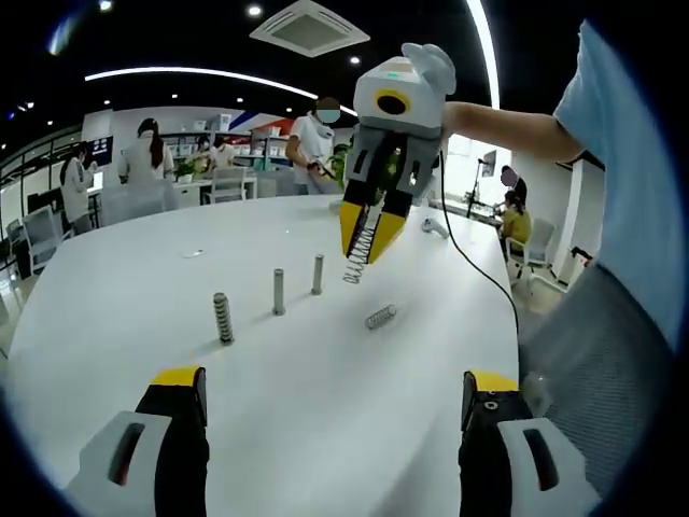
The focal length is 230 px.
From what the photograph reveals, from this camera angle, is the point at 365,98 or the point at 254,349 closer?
the point at 365,98

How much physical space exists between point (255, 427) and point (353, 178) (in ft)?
0.748

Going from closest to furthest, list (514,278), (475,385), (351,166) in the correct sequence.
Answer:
(475,385)
(351,166)
(514,278)

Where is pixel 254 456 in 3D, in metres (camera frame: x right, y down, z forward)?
(-0.061, 0.134, 0.113)

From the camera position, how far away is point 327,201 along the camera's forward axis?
1.259 m

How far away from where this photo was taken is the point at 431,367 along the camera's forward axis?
0.716 feet

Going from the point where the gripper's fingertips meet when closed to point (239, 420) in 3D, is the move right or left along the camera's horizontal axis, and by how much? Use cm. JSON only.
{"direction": "left", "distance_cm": 8.3}

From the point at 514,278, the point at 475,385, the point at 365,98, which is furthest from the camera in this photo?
the point at 514,278

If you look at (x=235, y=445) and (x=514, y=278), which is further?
(x=514, y=278)

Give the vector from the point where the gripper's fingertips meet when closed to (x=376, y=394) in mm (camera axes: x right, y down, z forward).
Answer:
(29, 57, 68)

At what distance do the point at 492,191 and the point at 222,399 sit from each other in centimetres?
528.2

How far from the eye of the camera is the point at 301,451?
125mm

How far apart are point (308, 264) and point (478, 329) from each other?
32.1cm

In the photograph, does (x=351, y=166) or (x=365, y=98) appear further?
(x=351, y=166)

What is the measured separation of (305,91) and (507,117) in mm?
5175

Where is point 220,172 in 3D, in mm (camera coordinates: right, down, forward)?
(-1546, -1233, 2459)

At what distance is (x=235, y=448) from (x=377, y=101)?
0.283 metres

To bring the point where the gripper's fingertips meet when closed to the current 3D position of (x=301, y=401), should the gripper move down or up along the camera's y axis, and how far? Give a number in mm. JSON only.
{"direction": "down", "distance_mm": 55}

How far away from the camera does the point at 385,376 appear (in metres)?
0.205

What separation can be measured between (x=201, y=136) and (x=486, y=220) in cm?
608.4

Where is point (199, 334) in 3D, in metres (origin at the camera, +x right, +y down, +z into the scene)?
(-0.161, 0.075, 0.217)

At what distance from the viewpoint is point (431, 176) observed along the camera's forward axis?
0.577ft

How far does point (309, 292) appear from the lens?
1.115ft

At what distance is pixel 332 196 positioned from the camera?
59.52 inches

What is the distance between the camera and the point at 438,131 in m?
0.159

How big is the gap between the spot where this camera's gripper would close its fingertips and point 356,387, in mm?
92

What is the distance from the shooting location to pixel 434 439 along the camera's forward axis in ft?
0.449
